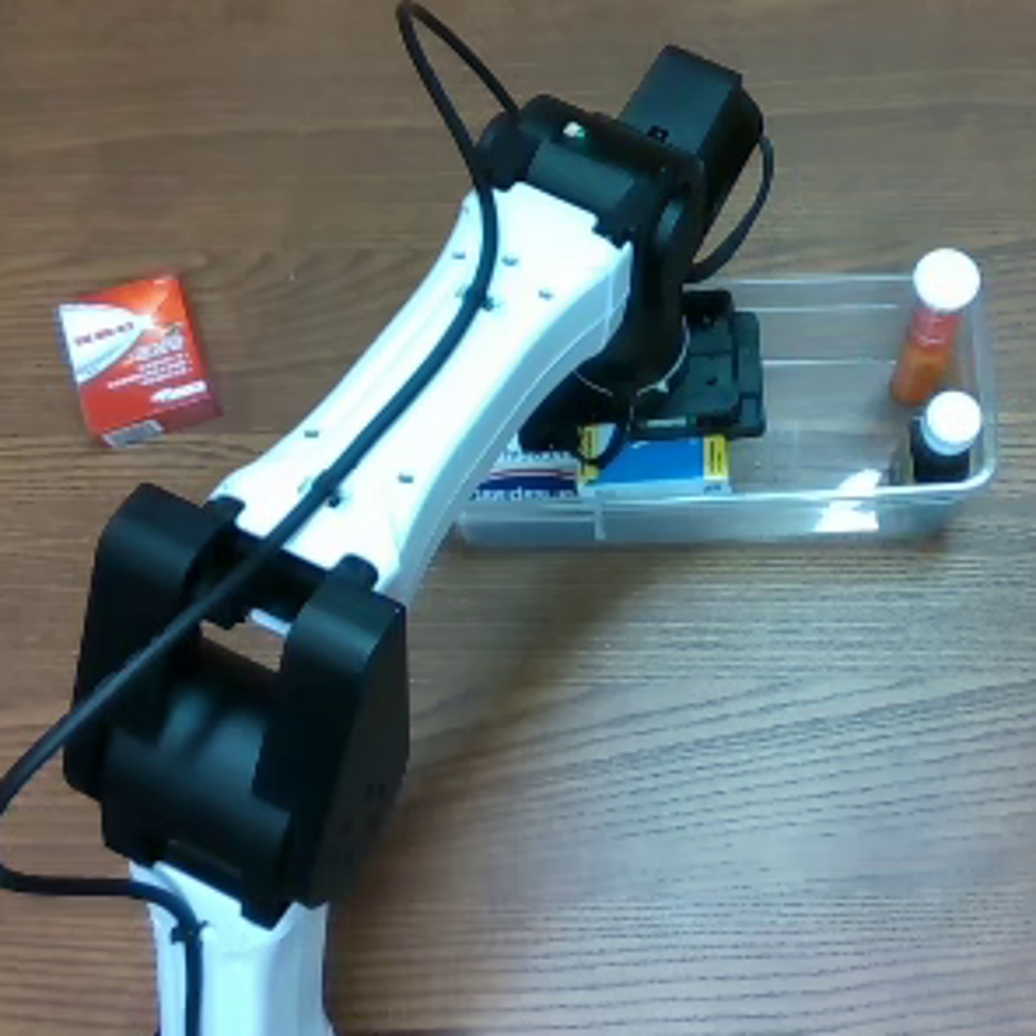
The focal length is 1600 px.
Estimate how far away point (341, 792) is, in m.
0.479
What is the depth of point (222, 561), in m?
0.493
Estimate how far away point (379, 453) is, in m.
0.498
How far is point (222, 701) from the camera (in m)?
0.503
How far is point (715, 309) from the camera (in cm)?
77.0
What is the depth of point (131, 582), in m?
0.467
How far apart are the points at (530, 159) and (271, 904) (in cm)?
27.3
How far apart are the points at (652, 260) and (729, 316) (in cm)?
16.5
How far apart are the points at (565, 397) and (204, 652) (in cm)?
27.7
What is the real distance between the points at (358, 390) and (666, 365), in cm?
23.4
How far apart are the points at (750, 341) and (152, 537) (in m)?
0.378
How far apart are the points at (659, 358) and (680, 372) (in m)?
0.034
